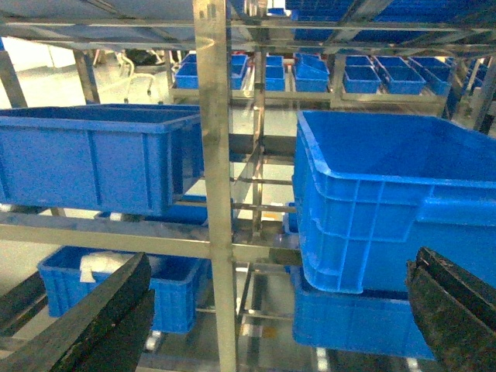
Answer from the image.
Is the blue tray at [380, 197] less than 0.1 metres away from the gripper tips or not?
No

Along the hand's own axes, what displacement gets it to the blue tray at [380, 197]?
Right by 0.123 metres; down by 0.104 metres; forward by 0.209 metres

